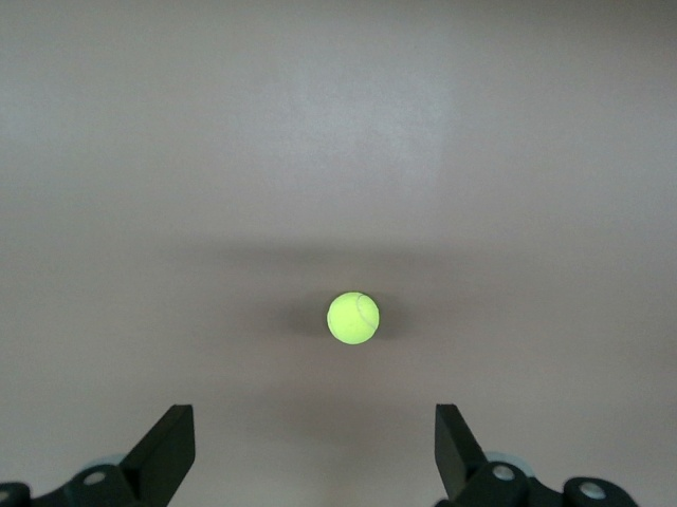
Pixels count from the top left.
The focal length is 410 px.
Please tell me the depth of point x=207, y=113 as seen from the camera. [cm] Format: JSON
Answer:
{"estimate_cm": 49.9}
Could you estimate how far point x=659, y=232 is from the camera in cm? Format: JSON
Answer:
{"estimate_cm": 52.3}
distance camera point x=188, y=135
[cm] Format: JSON
Answer:
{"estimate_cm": 50.4}
Measure the straight-line distance from point x=292, y=194 to point x=207, y=113. [cm] Format: JSON
Answer:
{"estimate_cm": 14.2}
